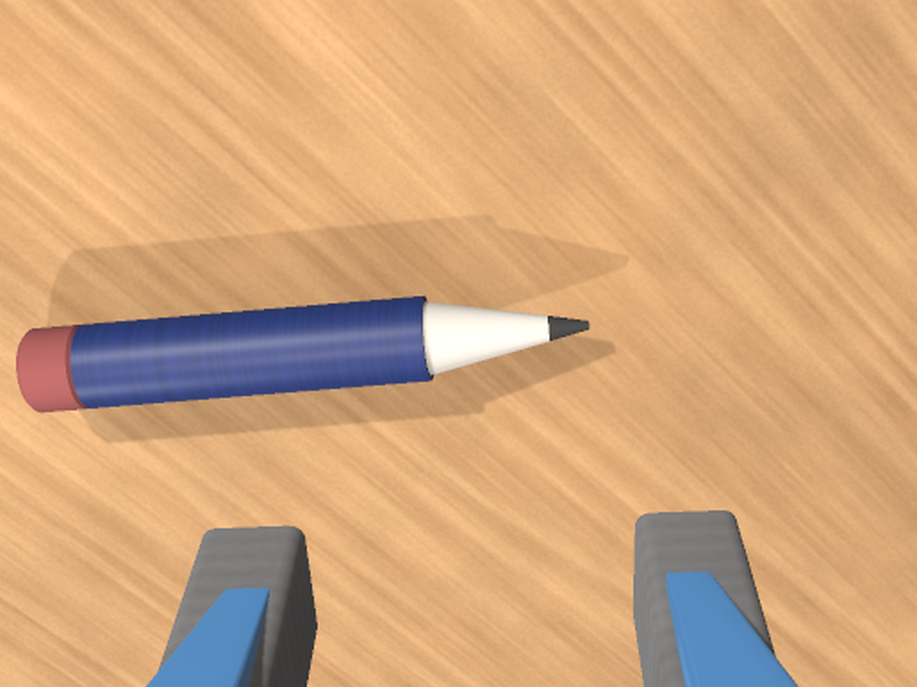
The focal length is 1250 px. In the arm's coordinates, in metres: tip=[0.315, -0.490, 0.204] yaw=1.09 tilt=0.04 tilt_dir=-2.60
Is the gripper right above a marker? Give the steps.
Marker: pixel (268, 352)
Where the gripper would land: (504, 140)
Offset right in the picture ≈ -0.047 m
Offset up in the picture ≈ -0.037 m
Picture right, in the arm's axes = (cos(yaw), sin(yaw)) = (cos(1.09), sin(1.09)) = (0.462, 0.887)
Picture up, in the arm's axes = (-sin(yaw), cos(yaw)) = (-0.887, 0.462)
Move = offset right * picture right + offset up * picture up = -0.047 * (0.462, 0.887) + (-0.037) * (-0.887, 0.462) = (0.011, -0.059) m
Target = tip + move = (0.315, -0.490) + (0.011, -0.059) = (0.326, -0.549) m
Distance to move = sqrt(0.011^2 + (-0.059)^2) = 0.060 m
Lined up (within 0.02 m)? 0.060 >= 0.02, so no
